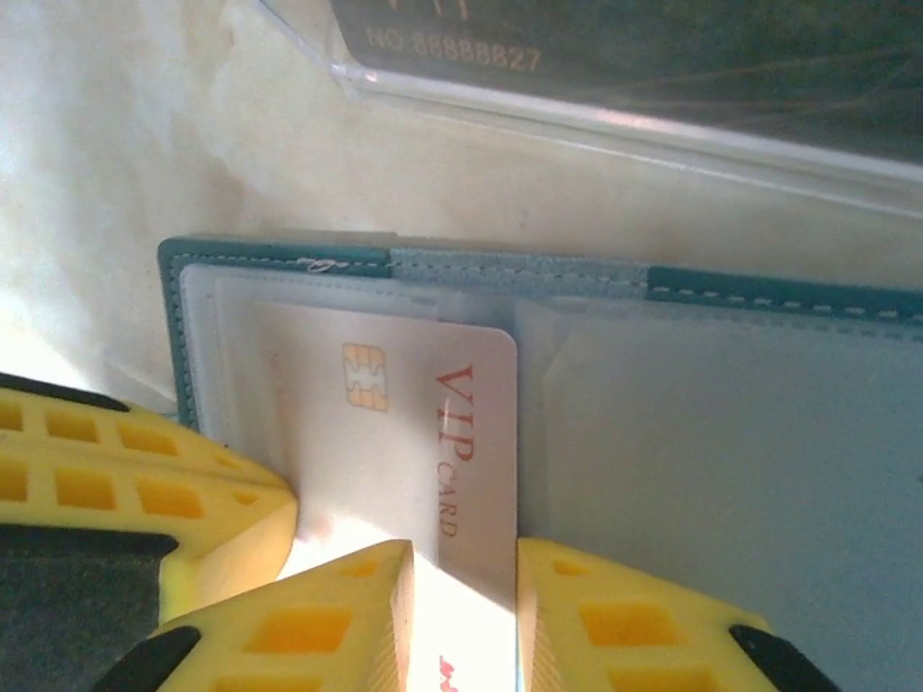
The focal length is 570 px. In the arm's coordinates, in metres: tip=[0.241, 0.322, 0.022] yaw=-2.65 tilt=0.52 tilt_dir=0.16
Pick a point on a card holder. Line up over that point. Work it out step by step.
Card holder: at (723, 431)
Where the gripper would land: (475, 554)
Gap right in the picture: about 0.034 m
Gap up in the picture: about 0.028 m
Picture right, in the arm's axes = (cos(yaw), sin(yaw)) = (cos(-2.65), sin(-2.65)) = (-0.882, -0.472)
Picture up, in the arm's axes = (-sin(yaw), cos(yaw)) = (0.472, -0.882)
Move = gap right * picture right + gap up * picture up = 0.034 * (-0.882, -0.472) + 0.028 * (0.472, -0.882) = (-0.017, -0.041) m
Target = tip + move = (0.241, 0.322) + (-0.017, -0.041) = (0.224, 0.281) m
Distance to move = sqrt((-0.017)^2 + (-0.041)^2) = 0.044 m
Lined up already (within 0.02 m)? 0.044 >= 0.02, so no
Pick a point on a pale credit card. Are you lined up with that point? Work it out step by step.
Pale credit card: at (395, 407)
Where the gripper would land: (475, 554)
Gap right in the picture: about -0.015 m
Gap up in the picture: about 0.024 m
Picture right, in the arm's axes = (cos(yaw), sin(yaw)) = (cos(-2.65), sin(-2.65)) = (-0.882, -0.472)
Picture up, in the arm's axes = (-sin(yaw), cos(yaw)) = (0.472, -0.882)
Move = gap right * picture right + gap up * picture up = -0.015 * (-0.882, -0.472) + 0.024 * (0.472, -0.882) = (0.025, -0.014) m
Target = tip + move = (0.241, 0.322) + (0.025, -0.014) = (0.266, 0.308) m
Distance to move = sqrt(0.025^2 + (-0.014)^2) = 0.029 m
Lined up (within 0.02 m)? 0.029 >= 0.02, so no
